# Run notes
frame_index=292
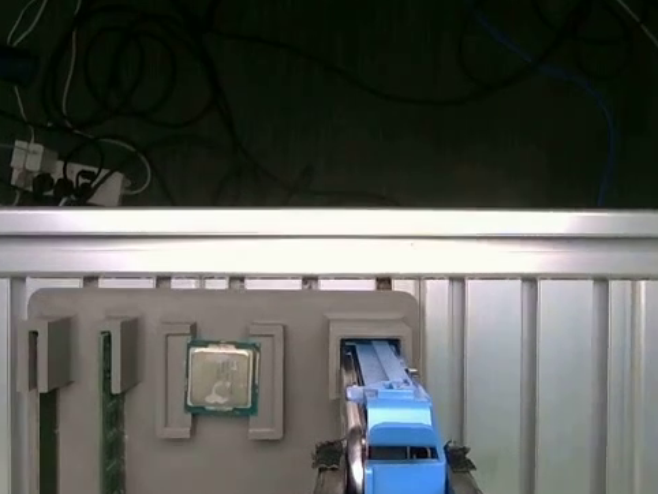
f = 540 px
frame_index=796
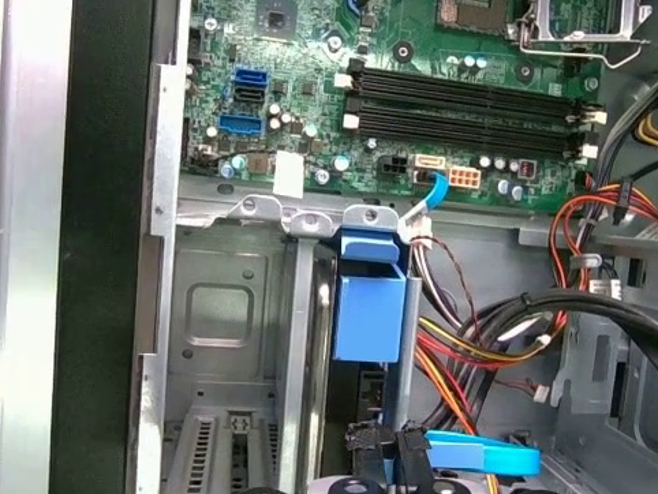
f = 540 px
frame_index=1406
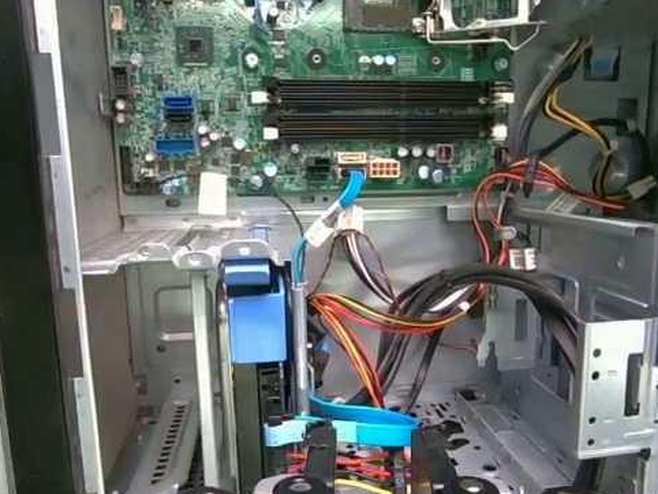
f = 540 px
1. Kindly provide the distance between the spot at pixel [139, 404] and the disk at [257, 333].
19.1 cm.
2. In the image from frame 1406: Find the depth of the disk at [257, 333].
20.8 cm.
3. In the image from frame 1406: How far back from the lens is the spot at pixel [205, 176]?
29.0 cm.
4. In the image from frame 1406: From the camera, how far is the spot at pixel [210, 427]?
21.3 cm.
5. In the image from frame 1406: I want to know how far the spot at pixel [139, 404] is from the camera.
35.6 cm.
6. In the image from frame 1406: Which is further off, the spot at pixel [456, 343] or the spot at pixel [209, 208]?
The spot at pixel [456, 343].
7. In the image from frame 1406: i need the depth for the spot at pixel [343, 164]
33.9 cm.
